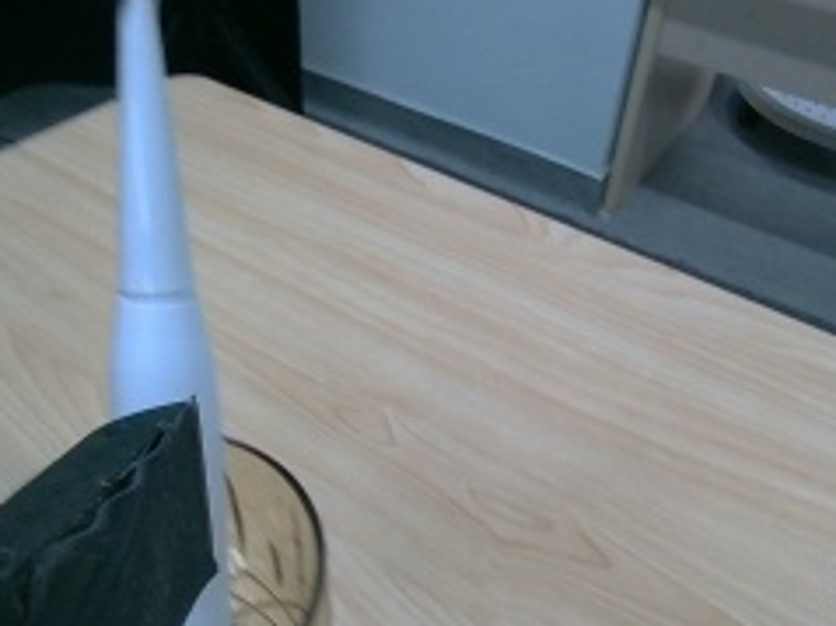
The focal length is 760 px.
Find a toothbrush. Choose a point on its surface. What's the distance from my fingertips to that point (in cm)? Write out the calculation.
Where the fingertips would meet: pixel (524, 432), depth ≈ 11.2 cm
Toothbrush: pixel (162, 372), depth ≈ 15.9 cm
Ahead = object depth − fingertip depth = 15.9 − 11.2 = 4.7 cm
Right of the fingertips ≈ -7.2 cm
Down from the fingertips ≈ -1.0 cm
Total distance = √(ahead² + right² + down²) = √(4.7² + (-7.2)² + (-1.0)²) = 8.7 cm
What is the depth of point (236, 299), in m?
0.373
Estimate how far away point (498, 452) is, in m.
0.320
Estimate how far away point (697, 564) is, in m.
0.290
